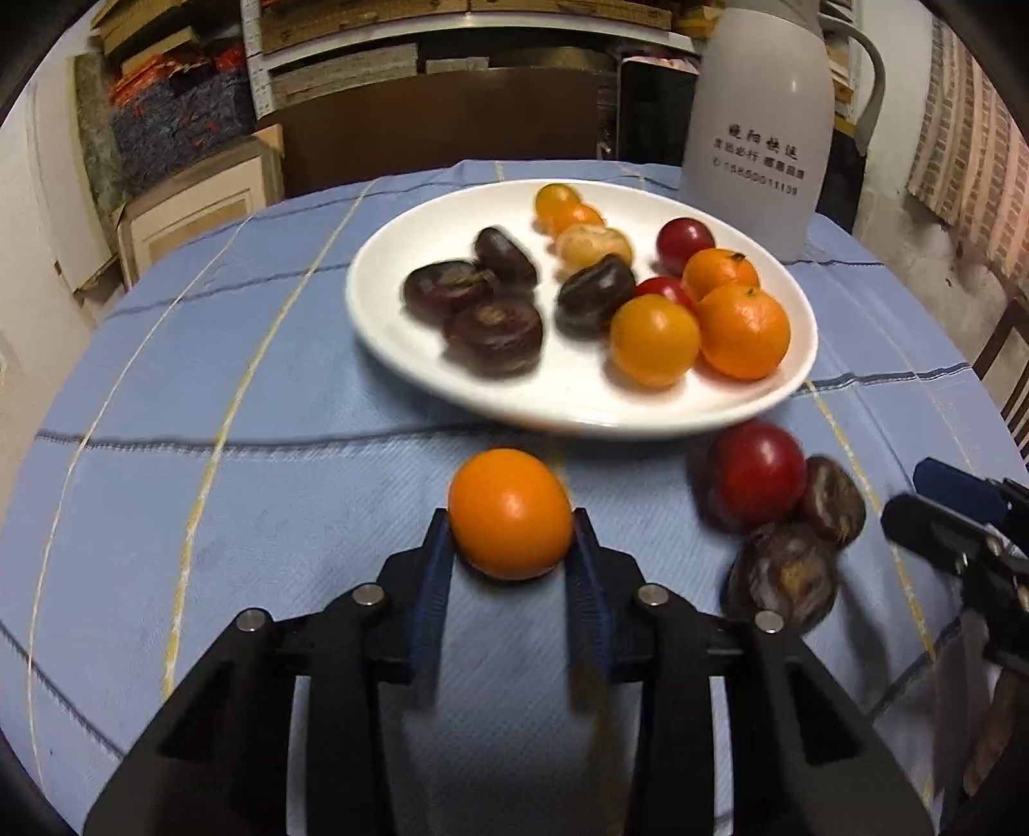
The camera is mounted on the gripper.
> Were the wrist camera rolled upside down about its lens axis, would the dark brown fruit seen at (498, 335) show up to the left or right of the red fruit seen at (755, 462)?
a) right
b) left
a
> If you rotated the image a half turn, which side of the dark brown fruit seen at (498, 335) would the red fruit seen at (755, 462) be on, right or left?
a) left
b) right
a
